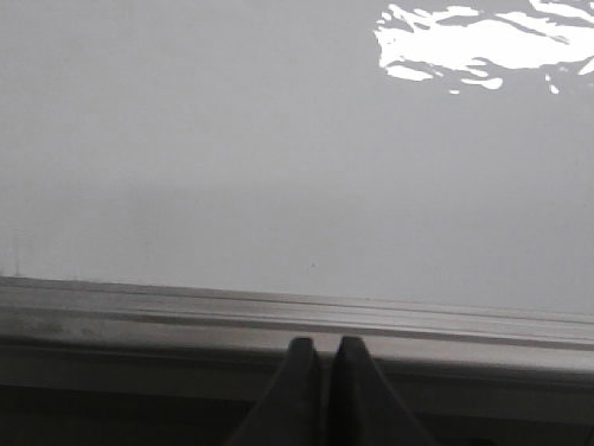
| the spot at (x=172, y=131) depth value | 191 millimetres |
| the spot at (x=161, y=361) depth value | 170 millimetres |
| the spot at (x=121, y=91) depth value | 194 millimetres |
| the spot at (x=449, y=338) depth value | 178 millimetres |
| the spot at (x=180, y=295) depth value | 184 millimetres |
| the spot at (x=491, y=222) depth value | 181 millimetres |
